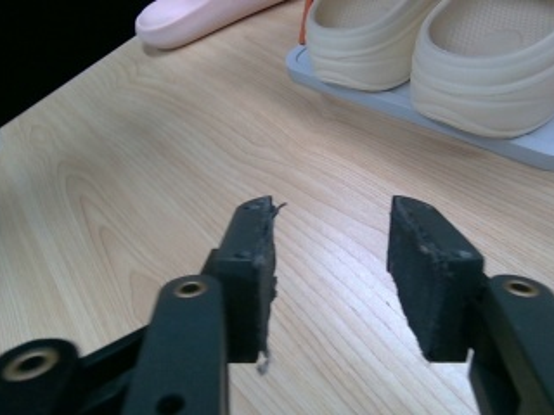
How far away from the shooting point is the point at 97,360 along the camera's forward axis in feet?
0.215

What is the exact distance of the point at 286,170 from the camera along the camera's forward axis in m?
0.267

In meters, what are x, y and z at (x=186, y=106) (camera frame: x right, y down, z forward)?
(-0.084, -0.094, 0.356)

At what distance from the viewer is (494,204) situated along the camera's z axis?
20.1 centimetres

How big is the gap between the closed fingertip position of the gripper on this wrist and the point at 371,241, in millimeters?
109

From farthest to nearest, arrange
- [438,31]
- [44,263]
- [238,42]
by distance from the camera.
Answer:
[238,42]
[44,263]
[438,31]

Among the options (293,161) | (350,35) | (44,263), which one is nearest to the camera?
(350,35)

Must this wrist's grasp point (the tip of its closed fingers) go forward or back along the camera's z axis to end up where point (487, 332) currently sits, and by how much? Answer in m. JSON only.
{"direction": "back", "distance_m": 0.043}

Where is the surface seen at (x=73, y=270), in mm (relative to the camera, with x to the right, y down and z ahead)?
(-145, 45, 278)

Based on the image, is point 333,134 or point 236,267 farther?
point 333,134

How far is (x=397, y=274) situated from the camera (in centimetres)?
10.2

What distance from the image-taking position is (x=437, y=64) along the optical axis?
7.71 inches

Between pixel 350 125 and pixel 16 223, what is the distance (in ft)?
0.957

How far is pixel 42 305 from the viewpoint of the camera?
26.8 cm

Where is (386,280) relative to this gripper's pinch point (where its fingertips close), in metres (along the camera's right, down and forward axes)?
(0.042, 0.031, 0.085)

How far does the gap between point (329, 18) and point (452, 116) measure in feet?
0.391

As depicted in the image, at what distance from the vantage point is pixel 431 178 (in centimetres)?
22.4

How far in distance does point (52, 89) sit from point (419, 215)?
1.875 ft

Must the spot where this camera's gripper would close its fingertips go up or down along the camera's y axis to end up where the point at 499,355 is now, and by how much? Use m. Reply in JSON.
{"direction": "down", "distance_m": 0.018}

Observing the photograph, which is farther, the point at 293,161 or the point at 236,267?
the point at 293,161

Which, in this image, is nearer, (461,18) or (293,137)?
(461,18)

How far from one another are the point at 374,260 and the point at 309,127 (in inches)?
4.91

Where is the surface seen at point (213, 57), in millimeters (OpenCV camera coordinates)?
(-64, -155, 392)

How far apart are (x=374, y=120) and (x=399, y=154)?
3.9 cm

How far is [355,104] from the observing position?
28.4 cm

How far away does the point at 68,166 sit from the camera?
1.176 ft

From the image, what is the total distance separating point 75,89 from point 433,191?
1.381 ft
